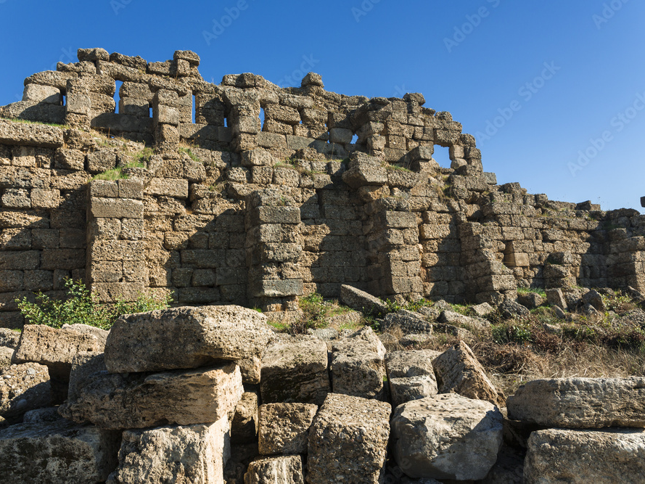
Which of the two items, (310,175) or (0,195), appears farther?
(310,175)

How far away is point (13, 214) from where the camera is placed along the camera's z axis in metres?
8.32

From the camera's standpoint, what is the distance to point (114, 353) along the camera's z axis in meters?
3.79

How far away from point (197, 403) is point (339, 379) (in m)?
1.47

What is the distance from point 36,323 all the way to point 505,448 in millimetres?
6772

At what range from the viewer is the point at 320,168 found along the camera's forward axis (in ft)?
37.0

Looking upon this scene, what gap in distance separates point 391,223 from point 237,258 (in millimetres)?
3391

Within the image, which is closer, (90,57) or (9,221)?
(9,221)

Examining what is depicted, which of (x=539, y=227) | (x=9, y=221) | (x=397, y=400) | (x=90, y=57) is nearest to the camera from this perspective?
(x=397, y=400)

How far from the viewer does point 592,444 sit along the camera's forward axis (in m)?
3.50

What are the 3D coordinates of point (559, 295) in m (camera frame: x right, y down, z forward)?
(5.42, 1.23, 11.19)

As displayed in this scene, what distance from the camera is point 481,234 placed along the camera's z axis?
1169 centimetres

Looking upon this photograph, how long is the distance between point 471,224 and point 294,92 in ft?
18.0

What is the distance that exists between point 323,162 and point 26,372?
8232mm

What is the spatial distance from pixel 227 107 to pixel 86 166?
11.3 feet

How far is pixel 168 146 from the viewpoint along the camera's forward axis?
9834 millimetres

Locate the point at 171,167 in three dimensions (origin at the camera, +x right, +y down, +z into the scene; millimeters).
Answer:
(-2982, -1463, 9593)

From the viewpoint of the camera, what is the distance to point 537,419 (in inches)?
154

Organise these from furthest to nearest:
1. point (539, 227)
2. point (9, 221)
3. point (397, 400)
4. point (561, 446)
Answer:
1. point (539, 227)
2. point (9, 221)
3. point (397, 400)
4. point (561, 446)

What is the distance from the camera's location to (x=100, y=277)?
7966 millimetres

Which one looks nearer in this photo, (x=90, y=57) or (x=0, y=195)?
(x=0, y=195)

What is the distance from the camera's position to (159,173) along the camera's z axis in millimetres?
9435

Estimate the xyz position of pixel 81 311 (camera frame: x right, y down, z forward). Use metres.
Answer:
(-3.74, 1.08, 7.53)
